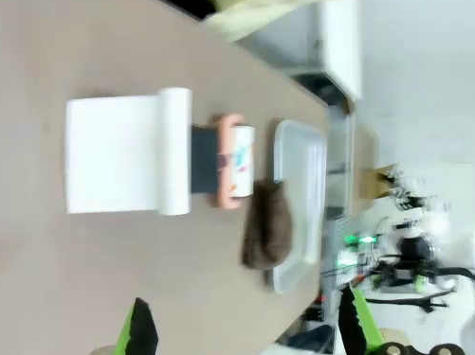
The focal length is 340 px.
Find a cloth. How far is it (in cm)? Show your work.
Position in the image: (264, 225)
Opposite edges: (263, 270), (276, 181)
Span in the image = sqrt((276 - 263)^2 + (270 - 181)^2) = 90 px
Real span: about 16.5 cm
Distance = focal length * real span / span in the image = 340 * 16.5 / 90 = 62.3 cm
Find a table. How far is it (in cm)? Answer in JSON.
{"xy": [9, 65], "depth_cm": 21.5}
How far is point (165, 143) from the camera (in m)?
0.279
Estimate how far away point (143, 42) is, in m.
0.346
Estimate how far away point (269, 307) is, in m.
0.722
